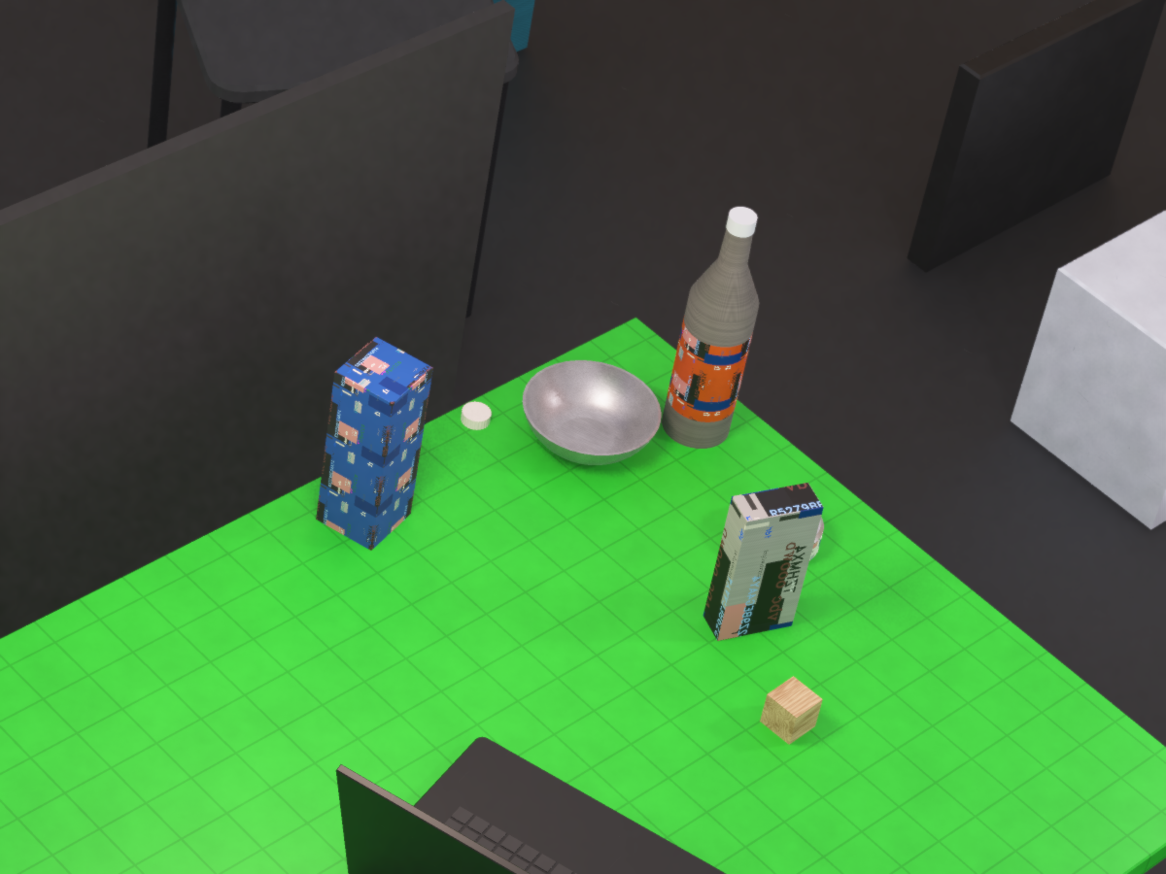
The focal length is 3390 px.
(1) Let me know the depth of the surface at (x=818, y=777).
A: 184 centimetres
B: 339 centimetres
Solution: B
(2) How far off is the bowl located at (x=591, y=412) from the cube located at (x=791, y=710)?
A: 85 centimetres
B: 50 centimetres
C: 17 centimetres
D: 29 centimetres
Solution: B
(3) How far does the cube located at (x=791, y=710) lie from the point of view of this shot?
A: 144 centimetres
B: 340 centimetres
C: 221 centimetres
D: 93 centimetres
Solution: B
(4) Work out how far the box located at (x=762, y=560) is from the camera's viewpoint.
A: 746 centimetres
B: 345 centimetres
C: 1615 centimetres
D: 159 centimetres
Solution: B
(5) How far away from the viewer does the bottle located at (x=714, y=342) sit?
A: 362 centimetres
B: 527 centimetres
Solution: A
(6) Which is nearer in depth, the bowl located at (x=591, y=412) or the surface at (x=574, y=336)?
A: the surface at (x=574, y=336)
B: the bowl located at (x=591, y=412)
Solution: B
